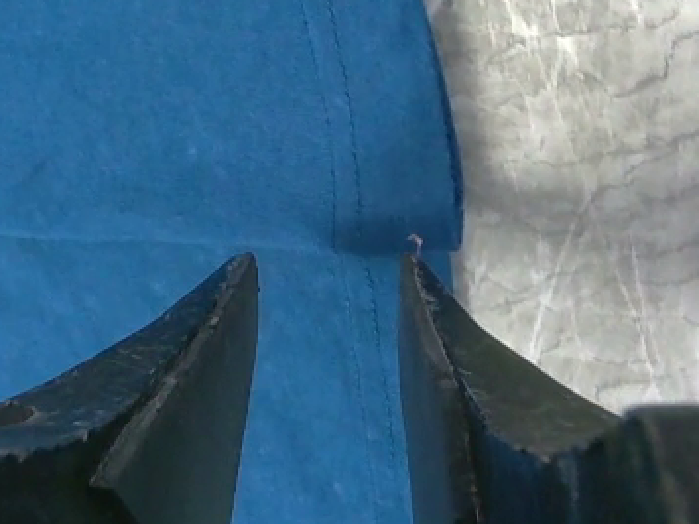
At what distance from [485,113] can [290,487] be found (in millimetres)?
114

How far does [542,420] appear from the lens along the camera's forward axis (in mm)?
76

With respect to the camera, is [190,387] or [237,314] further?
[237,314]

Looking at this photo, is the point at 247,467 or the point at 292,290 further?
the point at 247,467

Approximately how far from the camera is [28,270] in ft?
0.697

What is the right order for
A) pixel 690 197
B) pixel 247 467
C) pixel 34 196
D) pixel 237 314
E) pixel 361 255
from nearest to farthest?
pixel 237 314 → pixel 690 197 → pixel 361 255 → pixel 34 196 → pixel 247 467

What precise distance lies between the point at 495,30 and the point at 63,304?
137 mm

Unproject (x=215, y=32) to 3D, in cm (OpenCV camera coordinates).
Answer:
(-2.8, -4.8, 15.8)

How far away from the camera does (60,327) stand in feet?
0.713

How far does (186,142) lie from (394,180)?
0.049 metres

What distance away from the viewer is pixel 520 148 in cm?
15.5

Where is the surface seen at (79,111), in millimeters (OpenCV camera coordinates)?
(-63, -35, 179)

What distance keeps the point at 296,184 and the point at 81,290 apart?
0.252 ft

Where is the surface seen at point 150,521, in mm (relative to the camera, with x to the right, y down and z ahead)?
(-20, 26, 80)

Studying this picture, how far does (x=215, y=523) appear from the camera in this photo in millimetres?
116

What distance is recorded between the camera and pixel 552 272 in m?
0.164

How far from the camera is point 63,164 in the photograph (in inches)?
7.34

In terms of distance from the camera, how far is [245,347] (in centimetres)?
14.0

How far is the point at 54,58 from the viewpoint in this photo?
6.90 inches

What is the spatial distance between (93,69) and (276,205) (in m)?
0.053

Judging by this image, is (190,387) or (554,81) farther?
(554,81)

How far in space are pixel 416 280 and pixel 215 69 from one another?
6.7 centimetres

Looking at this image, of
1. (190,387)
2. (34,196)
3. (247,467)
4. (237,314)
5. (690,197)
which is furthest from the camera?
(247,467)
